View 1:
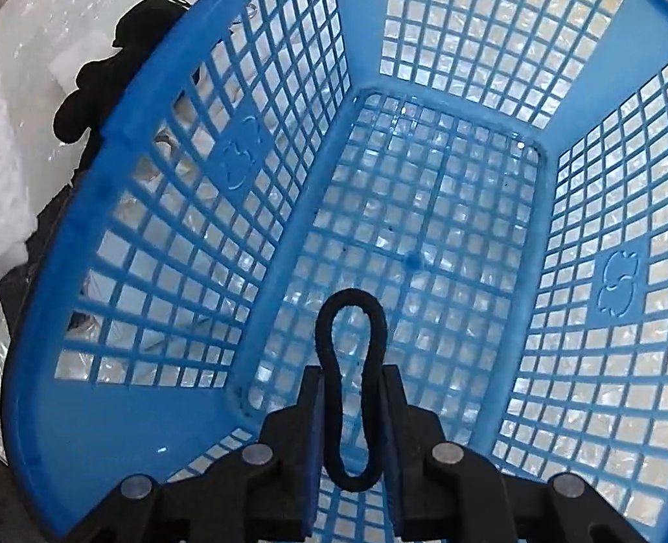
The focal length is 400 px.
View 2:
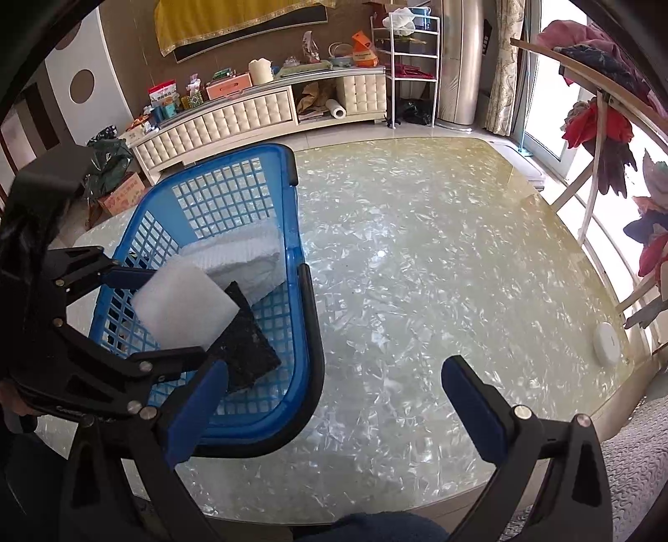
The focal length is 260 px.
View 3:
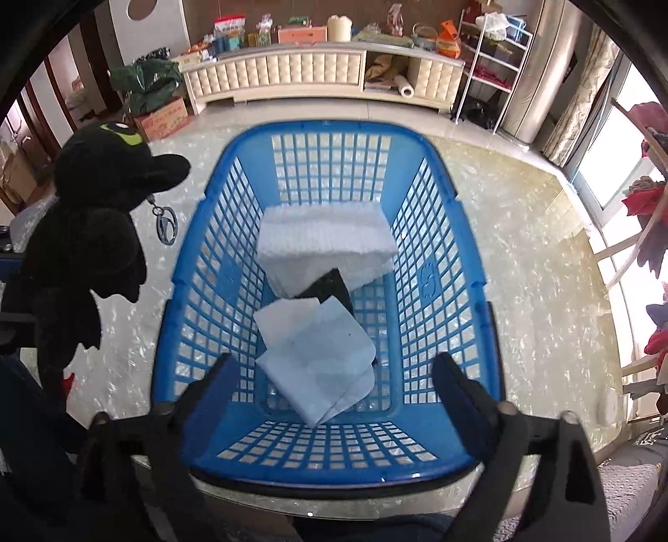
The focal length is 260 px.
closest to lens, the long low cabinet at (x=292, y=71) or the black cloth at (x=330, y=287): black cloth
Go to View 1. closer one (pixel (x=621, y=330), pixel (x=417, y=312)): pixel (x=621, y=330)
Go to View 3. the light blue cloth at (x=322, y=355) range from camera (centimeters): 19.1
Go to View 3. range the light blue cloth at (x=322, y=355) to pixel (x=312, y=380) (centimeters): 2.1
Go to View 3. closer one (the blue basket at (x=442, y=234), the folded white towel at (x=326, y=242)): blue basket
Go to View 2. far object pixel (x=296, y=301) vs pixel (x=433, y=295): pixel (x=433, y=295)
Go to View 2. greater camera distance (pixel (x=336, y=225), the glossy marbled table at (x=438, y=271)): pixel (x=336, y=225)
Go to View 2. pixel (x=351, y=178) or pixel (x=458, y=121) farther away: pixel (x=458, y=121)
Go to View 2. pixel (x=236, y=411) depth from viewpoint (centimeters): 20.9
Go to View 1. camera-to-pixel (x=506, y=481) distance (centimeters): 6.7
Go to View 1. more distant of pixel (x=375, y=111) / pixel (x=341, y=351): pixel (x=375, y=111)
